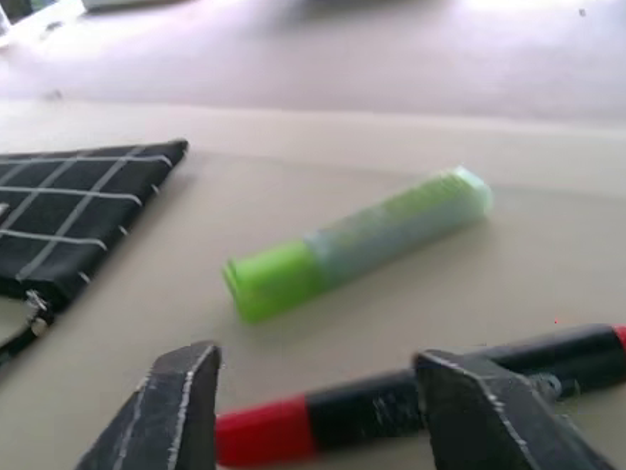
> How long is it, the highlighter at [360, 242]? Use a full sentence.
The overall length of the highlighter at [360, 242] works out to 4.2 inches.
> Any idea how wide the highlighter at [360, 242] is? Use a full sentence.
The highlighter at [360, 242] measures 0.9 inches across.
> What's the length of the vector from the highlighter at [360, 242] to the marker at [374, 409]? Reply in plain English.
Straight-line distance, the highlighter at [360, 242] to the marker at [374, 409]: 2.8 inches.
